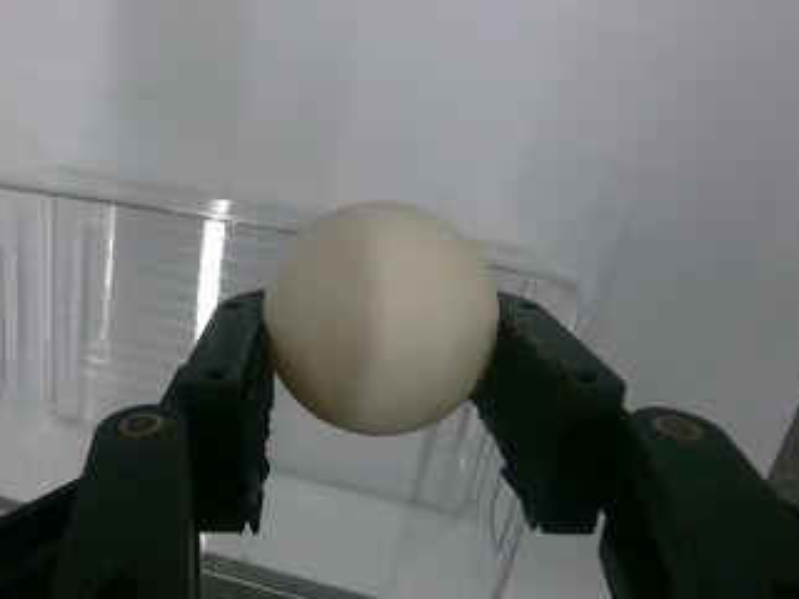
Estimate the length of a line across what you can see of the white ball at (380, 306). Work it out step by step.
Physical size ~ 3.4 cm
Opposite edges: (380, 203), (380, 435)
Size in pixels = 435 - 203 = 232 px
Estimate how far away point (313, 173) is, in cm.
25.6
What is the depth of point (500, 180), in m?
0.24
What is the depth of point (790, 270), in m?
0.23
